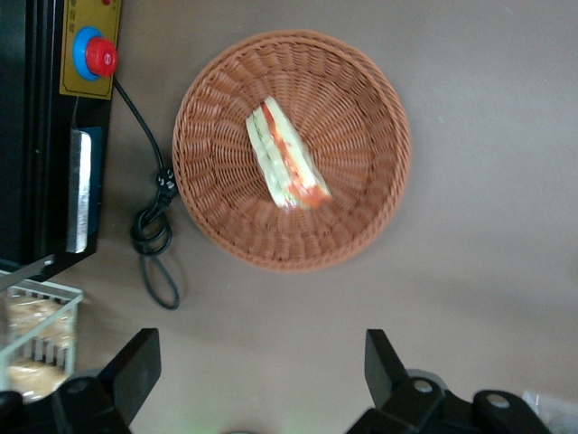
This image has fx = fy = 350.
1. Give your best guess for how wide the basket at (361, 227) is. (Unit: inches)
about 11.4in
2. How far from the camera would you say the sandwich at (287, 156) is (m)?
about 0.382m
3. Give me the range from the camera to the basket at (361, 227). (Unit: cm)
about 45.8cm
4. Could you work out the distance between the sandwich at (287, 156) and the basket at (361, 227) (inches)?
about 5.7in
